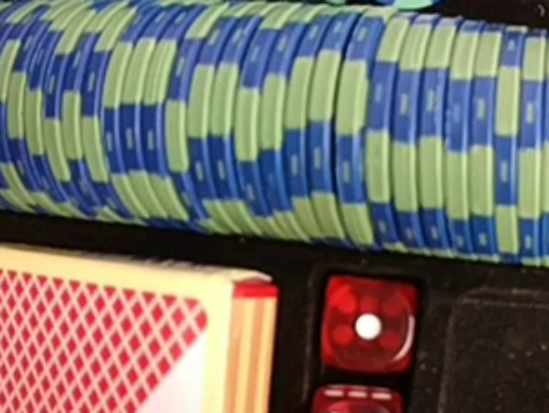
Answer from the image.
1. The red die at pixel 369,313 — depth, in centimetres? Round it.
11 centimetres
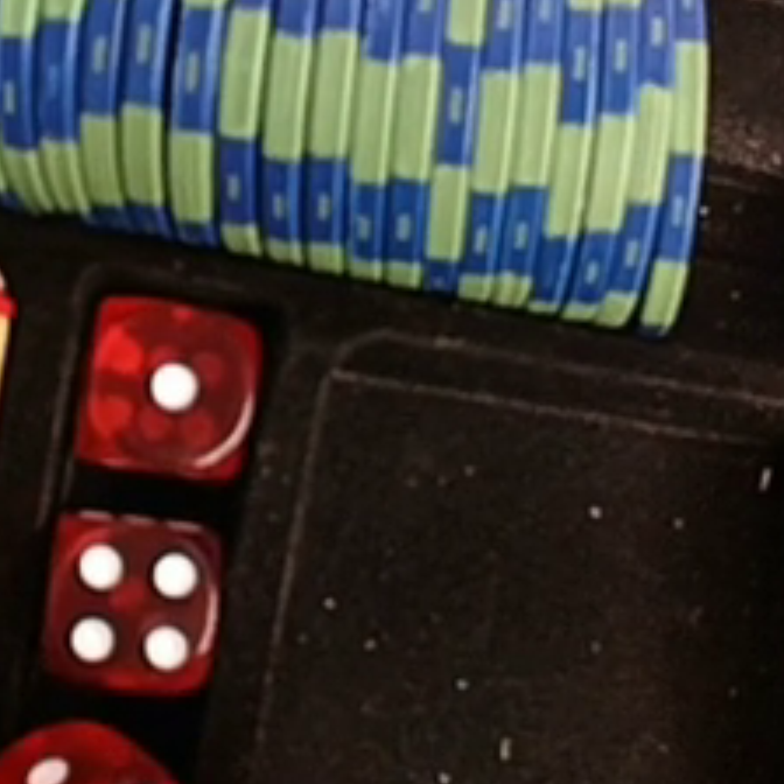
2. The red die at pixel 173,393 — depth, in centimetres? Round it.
11 centimetres
